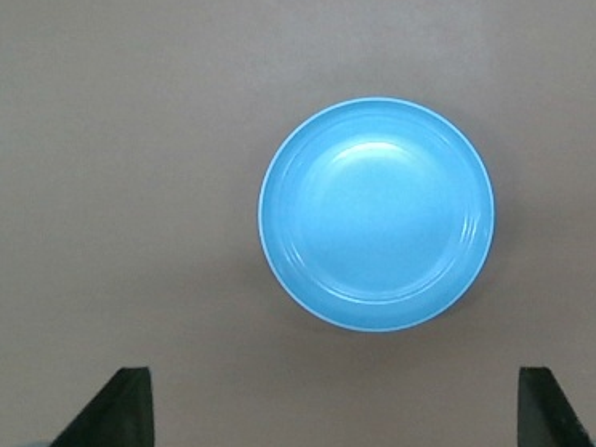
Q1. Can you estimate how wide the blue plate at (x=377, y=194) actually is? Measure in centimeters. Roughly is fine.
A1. Roughly 20 centimeters

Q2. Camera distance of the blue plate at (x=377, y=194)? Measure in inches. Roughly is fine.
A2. Roughly 21 inches

